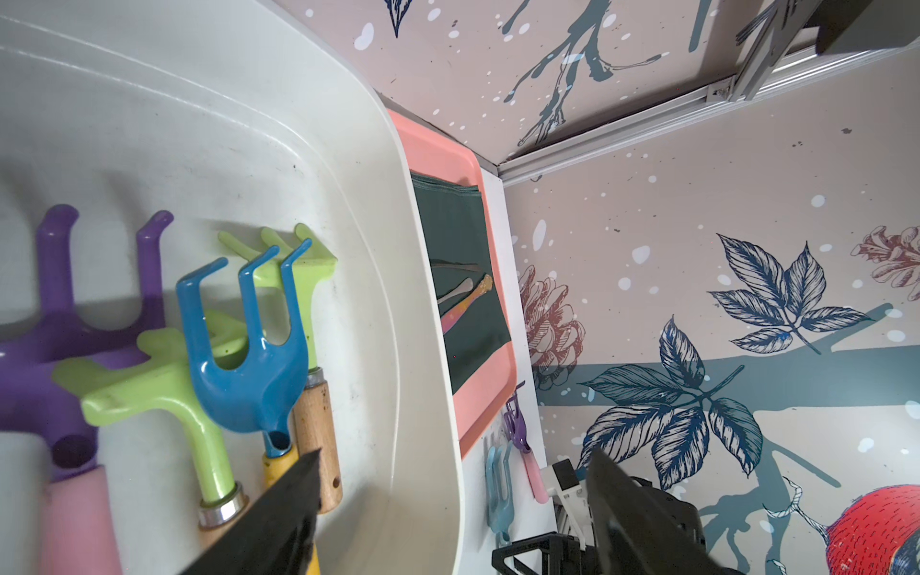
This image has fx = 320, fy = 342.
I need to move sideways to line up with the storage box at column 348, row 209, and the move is 9 centimeters left.
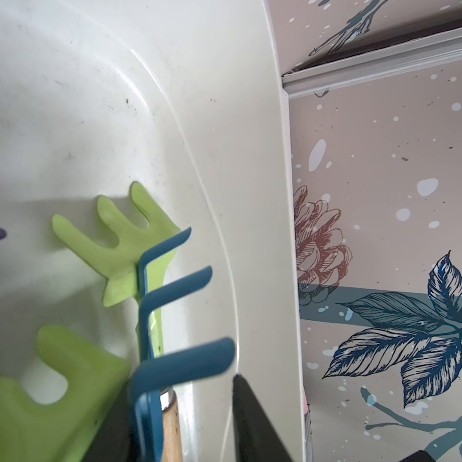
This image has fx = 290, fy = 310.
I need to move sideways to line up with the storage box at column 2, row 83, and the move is 7 centimeters left.
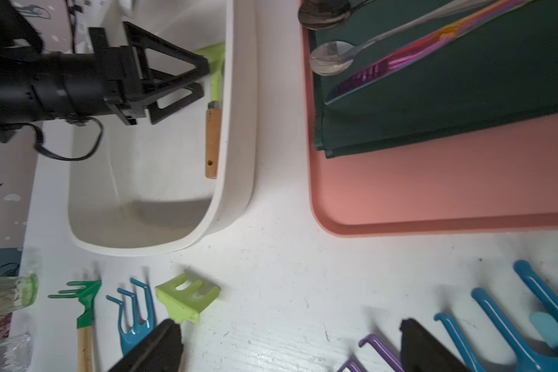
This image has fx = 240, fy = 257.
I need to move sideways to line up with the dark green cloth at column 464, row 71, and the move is 14 centimeters right.
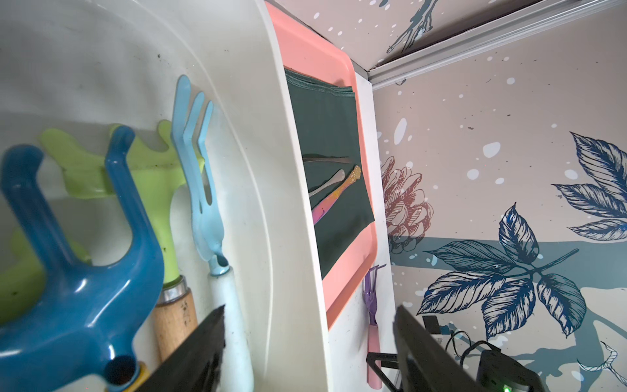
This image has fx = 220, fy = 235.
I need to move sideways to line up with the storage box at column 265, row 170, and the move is 3 centimeters left.
